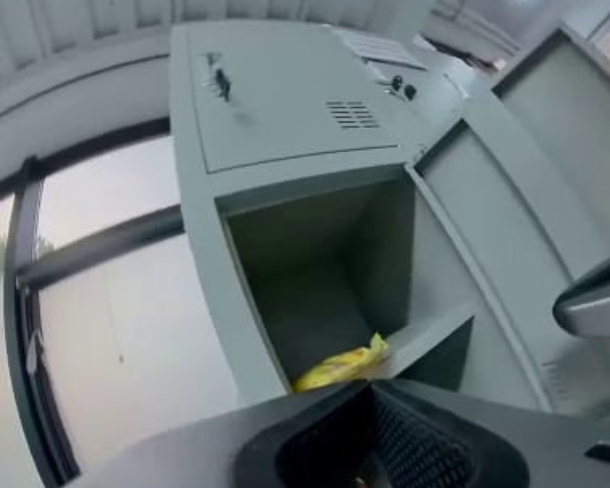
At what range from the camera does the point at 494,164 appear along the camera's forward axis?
0.687ft

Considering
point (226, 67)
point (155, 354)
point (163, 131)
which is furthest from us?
point (163, 131)

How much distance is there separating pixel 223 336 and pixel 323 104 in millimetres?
320

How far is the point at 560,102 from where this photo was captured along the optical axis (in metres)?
0.14

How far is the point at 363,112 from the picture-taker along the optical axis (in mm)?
339

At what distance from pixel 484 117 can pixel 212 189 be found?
291 millimetres

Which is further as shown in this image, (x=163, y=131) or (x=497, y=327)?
(x=163, y=131)

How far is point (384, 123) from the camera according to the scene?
0.34m

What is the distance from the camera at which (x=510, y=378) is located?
22.6cm

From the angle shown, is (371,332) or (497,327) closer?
(497,327)

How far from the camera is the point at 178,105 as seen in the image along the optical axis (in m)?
0.28

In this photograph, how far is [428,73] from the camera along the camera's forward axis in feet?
1.62

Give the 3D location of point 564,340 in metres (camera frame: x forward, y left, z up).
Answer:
(0.157, -0.273, -0.103)

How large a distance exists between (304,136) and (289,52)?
0.24 metres

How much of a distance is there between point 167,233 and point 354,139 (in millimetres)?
930

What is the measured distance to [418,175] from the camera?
288mm

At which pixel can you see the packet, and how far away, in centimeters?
(342, 364), 20.5 centimeters

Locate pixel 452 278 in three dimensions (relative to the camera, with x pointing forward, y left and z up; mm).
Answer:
(299, -207, -48)
